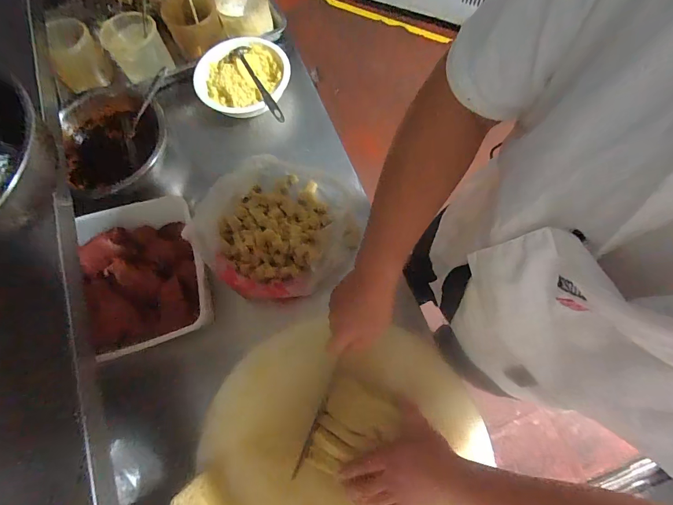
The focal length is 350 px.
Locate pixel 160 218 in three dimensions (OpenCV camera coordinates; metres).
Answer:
(-0.354, -0.068, 0.708)

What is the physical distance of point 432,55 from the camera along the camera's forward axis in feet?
6.762

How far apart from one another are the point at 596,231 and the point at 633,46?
116 millimetres

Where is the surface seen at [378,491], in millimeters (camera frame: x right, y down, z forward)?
(61, 346, 512)

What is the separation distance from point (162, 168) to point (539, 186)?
80.3cm

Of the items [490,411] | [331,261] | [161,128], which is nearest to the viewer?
[331,261]

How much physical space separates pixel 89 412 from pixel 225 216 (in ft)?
1.368

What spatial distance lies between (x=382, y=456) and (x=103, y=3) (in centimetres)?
113.6

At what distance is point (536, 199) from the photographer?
293mm

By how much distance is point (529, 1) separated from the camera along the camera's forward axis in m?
0.269

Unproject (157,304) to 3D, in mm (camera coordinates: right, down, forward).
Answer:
(-349, 101, 689)

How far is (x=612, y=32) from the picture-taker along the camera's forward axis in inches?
8.60

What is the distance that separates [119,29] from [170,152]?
0.279 metres

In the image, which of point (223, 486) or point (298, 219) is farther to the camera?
point (298, 219)

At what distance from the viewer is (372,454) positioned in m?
0.534

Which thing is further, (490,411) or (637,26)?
(490,411)

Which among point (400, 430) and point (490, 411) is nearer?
point (400, 430)

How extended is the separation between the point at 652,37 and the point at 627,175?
2.96 inches

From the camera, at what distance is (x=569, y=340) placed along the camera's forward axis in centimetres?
31.4

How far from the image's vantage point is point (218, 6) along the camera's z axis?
0.925m

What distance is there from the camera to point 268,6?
2.947 feet

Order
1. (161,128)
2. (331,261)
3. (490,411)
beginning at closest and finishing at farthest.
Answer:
1. (331,261)
2. (161,128)
3. (490,411)

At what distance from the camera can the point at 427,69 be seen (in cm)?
208.5
